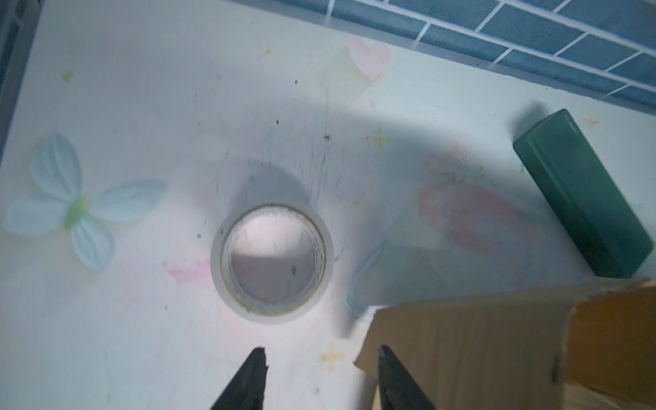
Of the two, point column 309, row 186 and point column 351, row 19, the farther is point column 351, row 19.
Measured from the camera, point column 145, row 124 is two hundred seventeen millimetres away.
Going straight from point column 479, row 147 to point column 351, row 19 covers two hundred twenty-four millimetres.
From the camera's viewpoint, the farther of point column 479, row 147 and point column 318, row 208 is point column 479, row 147.
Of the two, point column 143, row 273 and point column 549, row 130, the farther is point column 549, row 130.
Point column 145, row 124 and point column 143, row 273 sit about one hundred thirty millimetres from each other.
